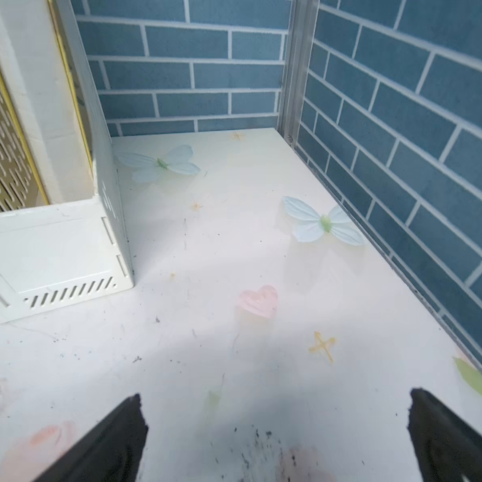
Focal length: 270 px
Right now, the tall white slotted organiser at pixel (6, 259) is 20.4 cm from the gripper tips.
